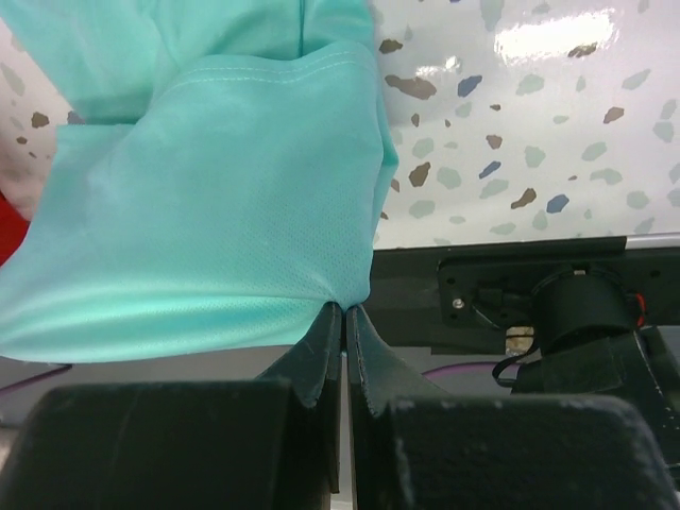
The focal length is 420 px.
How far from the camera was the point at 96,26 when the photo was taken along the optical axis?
0.251 m

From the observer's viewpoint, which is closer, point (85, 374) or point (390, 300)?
point (390, 300)

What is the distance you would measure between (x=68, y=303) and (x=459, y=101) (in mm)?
240

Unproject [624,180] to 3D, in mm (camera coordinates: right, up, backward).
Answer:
(177, 52, -266)

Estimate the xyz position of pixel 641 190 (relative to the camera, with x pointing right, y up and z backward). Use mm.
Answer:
(190, 46, -268)

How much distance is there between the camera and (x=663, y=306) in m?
0.311

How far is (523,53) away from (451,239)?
0.135 meters

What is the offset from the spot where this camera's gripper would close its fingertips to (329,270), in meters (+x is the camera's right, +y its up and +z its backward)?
(-0.005, 0.015, -0.001)

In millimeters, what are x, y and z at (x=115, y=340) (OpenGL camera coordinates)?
(-106, -36, -188)

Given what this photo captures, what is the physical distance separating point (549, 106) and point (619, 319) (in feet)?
0.470

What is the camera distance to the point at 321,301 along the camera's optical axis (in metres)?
0.147

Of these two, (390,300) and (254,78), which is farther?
(390,300)

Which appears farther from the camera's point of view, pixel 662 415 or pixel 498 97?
pixel 498 97

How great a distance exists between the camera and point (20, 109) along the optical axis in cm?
31.4

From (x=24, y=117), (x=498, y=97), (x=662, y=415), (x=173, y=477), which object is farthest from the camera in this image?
(x=24, y=117)

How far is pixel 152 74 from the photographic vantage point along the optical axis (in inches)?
10.34

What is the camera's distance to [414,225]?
12.51 inches

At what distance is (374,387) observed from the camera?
7.5cm

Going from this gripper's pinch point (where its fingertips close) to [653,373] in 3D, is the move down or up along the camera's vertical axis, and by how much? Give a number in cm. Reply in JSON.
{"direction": "down", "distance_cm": 3.8}

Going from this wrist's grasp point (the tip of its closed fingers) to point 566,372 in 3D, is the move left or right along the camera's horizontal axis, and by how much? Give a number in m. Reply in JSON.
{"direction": "right", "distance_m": 0.118}

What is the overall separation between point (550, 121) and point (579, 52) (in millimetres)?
39

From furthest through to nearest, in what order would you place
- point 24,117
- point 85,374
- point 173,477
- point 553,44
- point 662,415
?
point 85,374 → point 24,117 → point 553,44 → point 662,415 → point 173,477

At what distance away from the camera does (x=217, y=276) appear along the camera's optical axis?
164 mm

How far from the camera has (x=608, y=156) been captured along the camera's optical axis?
0.258 meters

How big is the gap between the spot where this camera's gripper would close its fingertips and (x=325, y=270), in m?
0.016

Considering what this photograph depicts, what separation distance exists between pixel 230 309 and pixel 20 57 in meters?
0.271

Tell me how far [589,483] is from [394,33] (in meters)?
0.253
